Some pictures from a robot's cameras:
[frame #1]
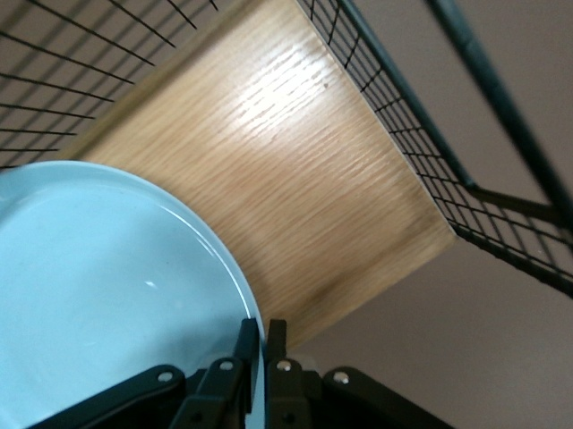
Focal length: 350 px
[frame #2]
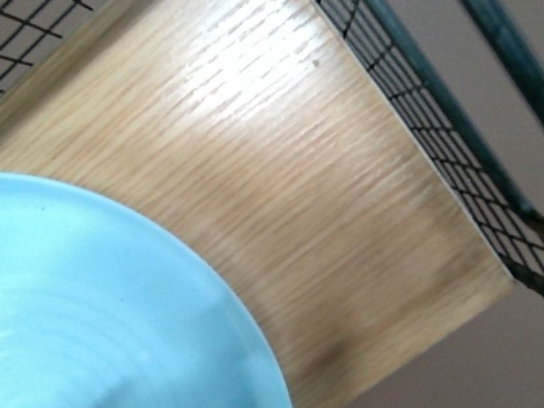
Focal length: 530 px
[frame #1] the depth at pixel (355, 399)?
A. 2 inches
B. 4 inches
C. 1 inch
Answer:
B
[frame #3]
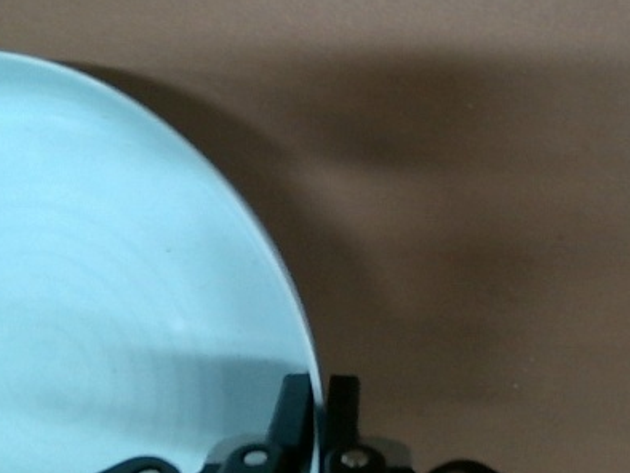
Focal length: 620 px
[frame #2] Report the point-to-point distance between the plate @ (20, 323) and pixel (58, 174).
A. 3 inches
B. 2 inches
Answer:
B
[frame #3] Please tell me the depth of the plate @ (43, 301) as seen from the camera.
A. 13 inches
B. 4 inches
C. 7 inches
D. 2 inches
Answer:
C
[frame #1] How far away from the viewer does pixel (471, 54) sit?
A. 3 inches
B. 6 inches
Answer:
A
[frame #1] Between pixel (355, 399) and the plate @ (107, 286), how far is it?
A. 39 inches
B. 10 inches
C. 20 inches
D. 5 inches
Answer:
D
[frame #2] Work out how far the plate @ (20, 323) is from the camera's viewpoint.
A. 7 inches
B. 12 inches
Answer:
A
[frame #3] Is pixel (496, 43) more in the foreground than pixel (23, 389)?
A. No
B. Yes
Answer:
B
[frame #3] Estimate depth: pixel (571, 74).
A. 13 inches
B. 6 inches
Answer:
B
